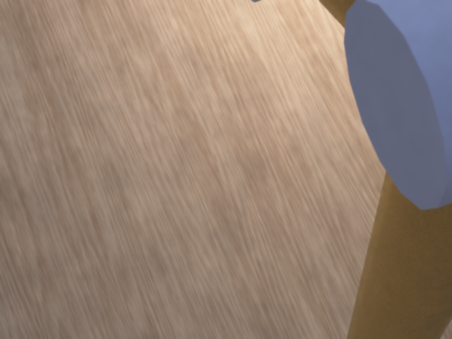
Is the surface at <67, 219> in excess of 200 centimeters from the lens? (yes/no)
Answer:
No.
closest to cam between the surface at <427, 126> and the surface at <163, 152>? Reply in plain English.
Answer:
The surface at <427, 126> sits closer.
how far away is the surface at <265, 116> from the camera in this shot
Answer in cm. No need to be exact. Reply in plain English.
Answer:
Looks like 102 centimeters.
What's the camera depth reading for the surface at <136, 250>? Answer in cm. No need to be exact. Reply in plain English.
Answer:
Close to 96 centimeters.
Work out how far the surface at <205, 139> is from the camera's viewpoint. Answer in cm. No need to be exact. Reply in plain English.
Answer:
Looks like 101 centimeters.
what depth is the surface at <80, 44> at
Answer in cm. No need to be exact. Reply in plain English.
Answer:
105 centimeters or so.
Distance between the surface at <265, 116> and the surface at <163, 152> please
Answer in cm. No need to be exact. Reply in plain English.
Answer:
Roughly 14 centimeters.
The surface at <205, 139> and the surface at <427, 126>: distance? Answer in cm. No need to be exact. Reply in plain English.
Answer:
Roughly 75 centimeters in a straight line.
